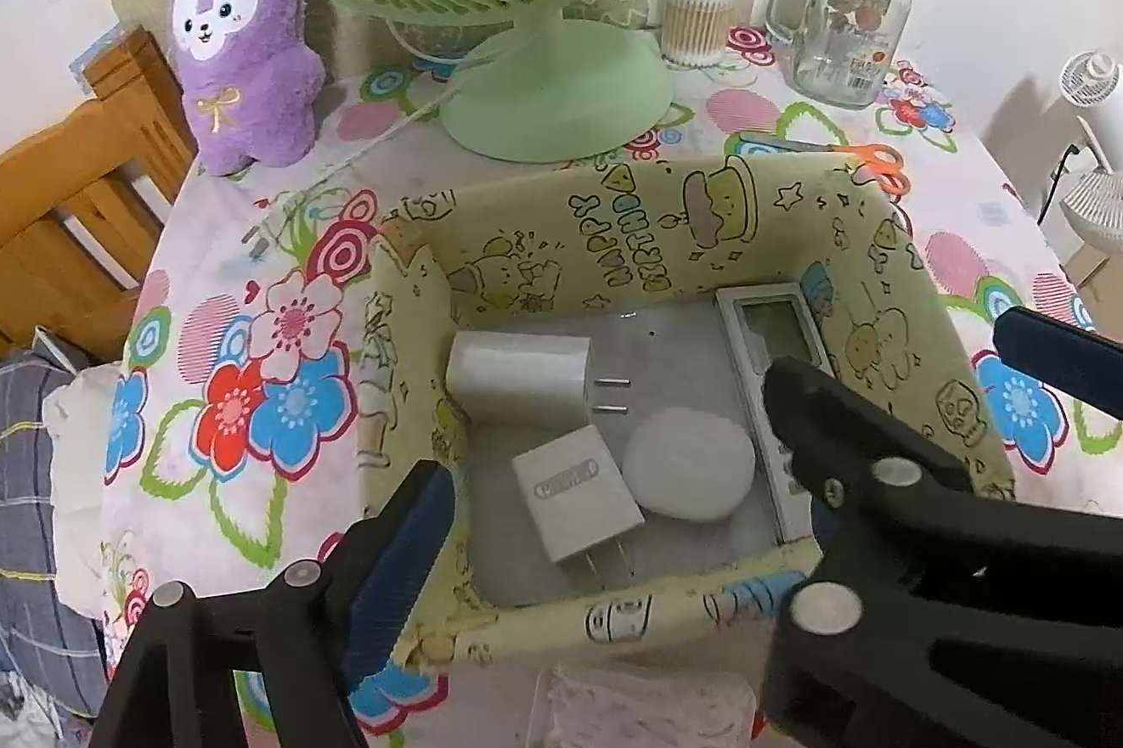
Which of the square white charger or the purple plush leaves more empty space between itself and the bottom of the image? the purple plush
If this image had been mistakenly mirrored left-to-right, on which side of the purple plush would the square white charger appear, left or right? left
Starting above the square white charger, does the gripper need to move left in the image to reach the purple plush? yes
